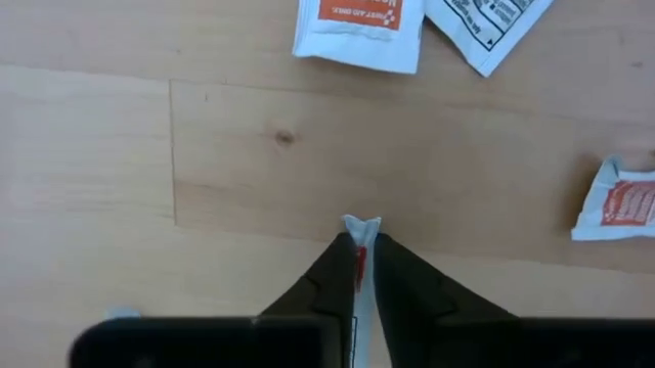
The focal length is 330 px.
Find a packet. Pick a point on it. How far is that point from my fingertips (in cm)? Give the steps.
Where the fingertips would meet: at (361, 245), depth ~ 11.0 cm
Packet: at (358, 32), depth ~ 7.9 cm
Forward = object depth - fingertip depth = 7.9 - 11.0 = -3.1 cm
Right of the fingertips ~ -0.3 cm
Down from the fingertips ~ -5.6 cm
Straight-line distance = sqrt(forward**2 + right**2 + down**2) = sqrt((-3.1)**2 + (-0.3)**2 + (-5.6)**2) = 6.4 cm
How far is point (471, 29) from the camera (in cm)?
8.0
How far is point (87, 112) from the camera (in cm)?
9.0
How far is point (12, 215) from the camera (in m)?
0.10
